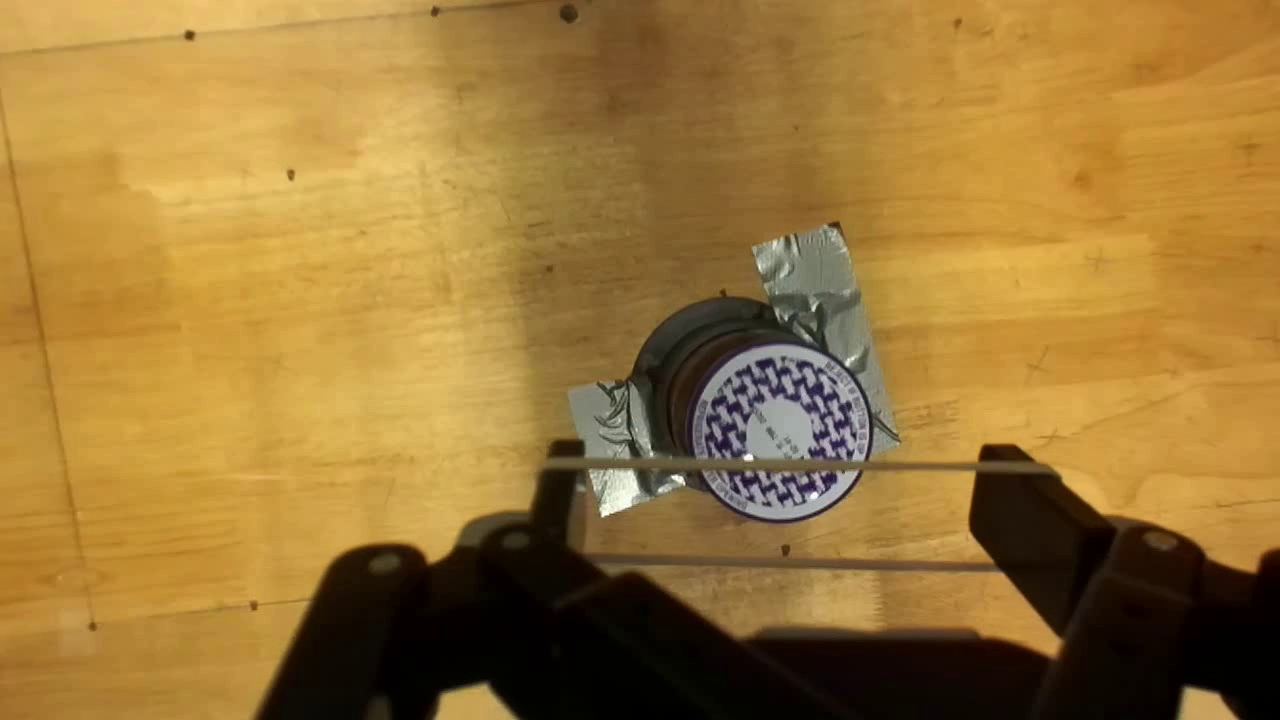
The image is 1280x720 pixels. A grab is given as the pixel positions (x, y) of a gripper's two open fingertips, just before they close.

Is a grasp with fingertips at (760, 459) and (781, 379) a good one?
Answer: No

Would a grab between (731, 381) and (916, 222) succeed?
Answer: No

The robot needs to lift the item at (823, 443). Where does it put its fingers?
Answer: [[700, 512], [841, 330]]

